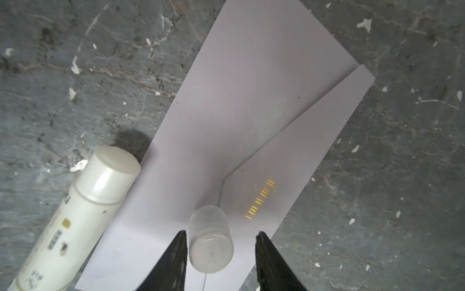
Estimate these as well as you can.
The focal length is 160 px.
1. Which of the envelope or the translucent white cap at (104, 182) would a right-to-left scan of the image pass over second?
the translucent white cap
2. If a gripper meant to grasp the leftmost of the envelope or the translucent white cap at (104, 182) in the image slipped onto the other one, which did it end up grasping?
the envelope
